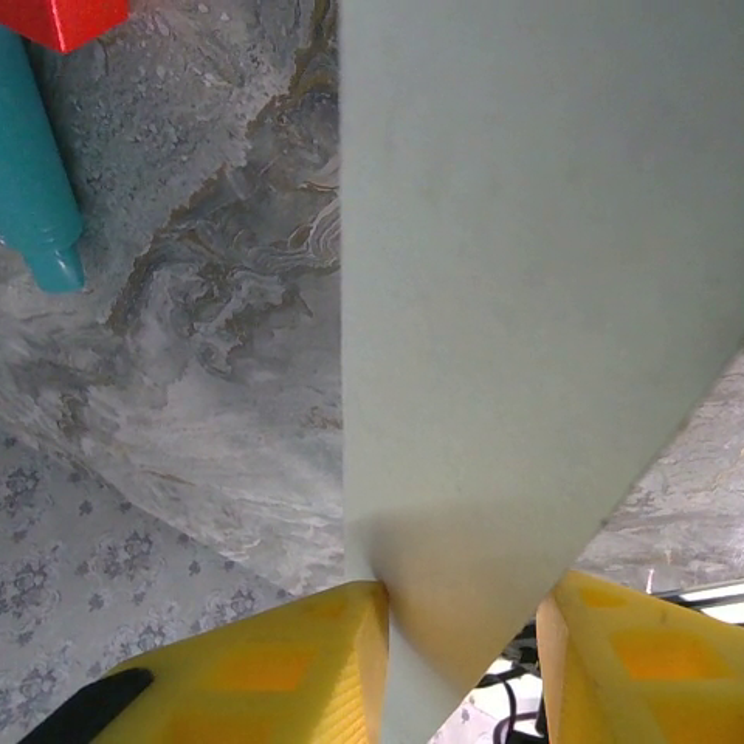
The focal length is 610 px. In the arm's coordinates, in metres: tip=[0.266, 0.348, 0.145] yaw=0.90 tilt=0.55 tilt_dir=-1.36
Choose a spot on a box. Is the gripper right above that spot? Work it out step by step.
Box: pixel (582, 233)
Going straight down, the gripper lands at: (464, 601)
Error right in the picture ~ 0.008 m
Error up in the picture ~ 0.064 m
Picture right, in the arm's axes = (cos(yaw), sin(yaw)) = (cos(0.90), sin(0.90)) = (0.622, 0.783)
Picture up, in the arm's axes = (-sin(yaw), cos(yaw)) = (-0.783, 0.622)
Move = error right * picture right + error up * picture up = 0.008 * (0.622, 0.783) + 0.064 * (-0.783, 0.622) = (-0.045, 0.046) m
Target = tip + move = (0.266, 0.348) + (-0.045, 0.046) = (0.221, 0.394) m
Length of the move = sqrt((-0.045)**2 + 0.046**2) = 0.064 m
Lined up (within 0.02 m)? 0.064 >= 0.02, so no
